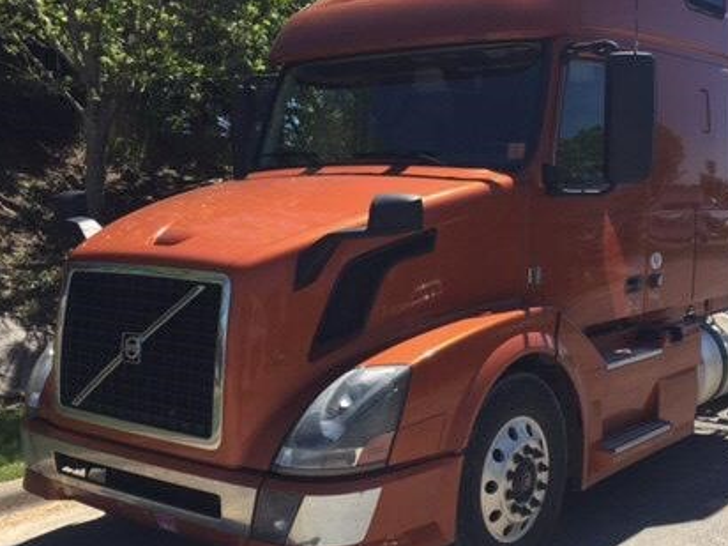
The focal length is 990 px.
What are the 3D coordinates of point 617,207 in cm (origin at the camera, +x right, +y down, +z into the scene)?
(135, -35, 525)

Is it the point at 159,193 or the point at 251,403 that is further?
the point at 159,193

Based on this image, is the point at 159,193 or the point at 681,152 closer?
the point at 681,152

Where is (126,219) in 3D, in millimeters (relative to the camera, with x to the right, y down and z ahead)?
(-1133, -253, 4808)

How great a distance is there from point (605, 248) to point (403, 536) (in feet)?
6.62

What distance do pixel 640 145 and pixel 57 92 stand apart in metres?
6.65

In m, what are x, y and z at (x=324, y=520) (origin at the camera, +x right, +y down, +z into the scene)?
(-0.15, 0.94, 3.76)

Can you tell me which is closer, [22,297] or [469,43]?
[469,43]

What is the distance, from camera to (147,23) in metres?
8.67

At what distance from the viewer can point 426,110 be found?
503 centimetres

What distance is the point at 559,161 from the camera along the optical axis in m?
4.81

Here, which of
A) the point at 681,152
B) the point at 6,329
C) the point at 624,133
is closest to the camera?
the point at 624,133

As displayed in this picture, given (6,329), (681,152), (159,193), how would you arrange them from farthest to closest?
(159,193)
(6,329)
(681,152)

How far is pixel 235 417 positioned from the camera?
3932mm

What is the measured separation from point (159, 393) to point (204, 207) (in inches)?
38.1

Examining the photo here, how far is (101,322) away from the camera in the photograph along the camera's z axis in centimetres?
446

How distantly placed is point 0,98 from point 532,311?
8.66m

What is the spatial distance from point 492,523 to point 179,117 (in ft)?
29.2

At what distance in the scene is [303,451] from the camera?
3.83 metres

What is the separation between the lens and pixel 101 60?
8.83 meters

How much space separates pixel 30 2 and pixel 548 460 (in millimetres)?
6432

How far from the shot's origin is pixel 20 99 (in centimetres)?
1156

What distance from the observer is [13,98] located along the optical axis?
11459 mm
